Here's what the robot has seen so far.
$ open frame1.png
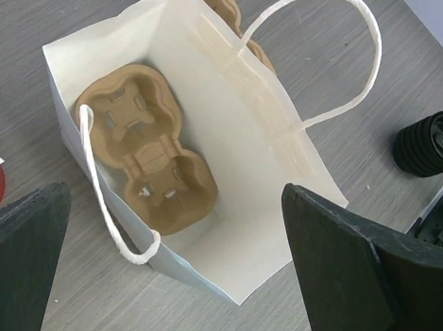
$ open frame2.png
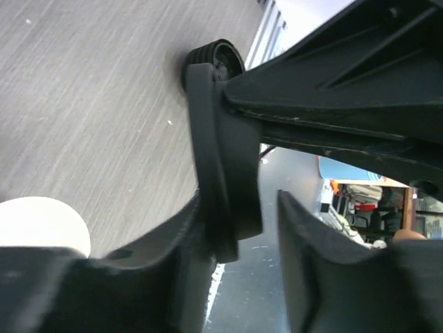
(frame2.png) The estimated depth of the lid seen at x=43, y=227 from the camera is 22.0cm.
